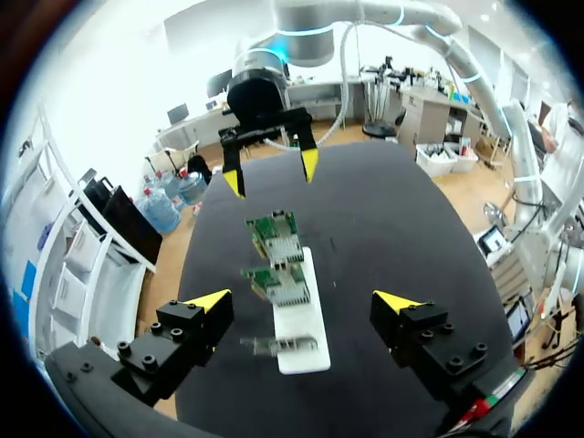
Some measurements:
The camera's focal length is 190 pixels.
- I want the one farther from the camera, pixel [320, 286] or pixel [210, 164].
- pixel [210, 164]
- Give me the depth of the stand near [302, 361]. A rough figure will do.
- 0.24 metres
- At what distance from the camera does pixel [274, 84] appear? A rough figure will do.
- 0.19 metres
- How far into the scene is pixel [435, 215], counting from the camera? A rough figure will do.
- 0.38 metres
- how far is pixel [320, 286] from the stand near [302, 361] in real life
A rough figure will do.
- 0.14 metres
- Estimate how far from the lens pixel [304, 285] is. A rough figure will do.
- 0.23 metres
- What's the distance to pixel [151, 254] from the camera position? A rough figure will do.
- 1.33 metres
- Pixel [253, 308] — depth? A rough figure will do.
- 0.31 metres
